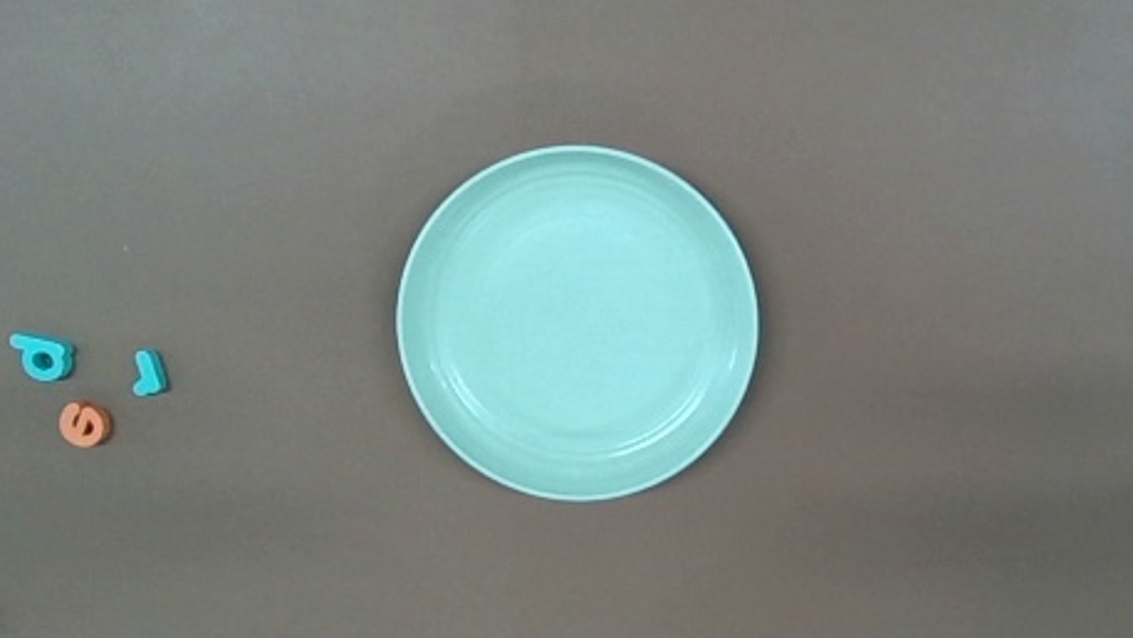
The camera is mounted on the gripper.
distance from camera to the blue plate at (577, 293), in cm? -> 54.6
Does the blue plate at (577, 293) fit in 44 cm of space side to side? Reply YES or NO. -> YES
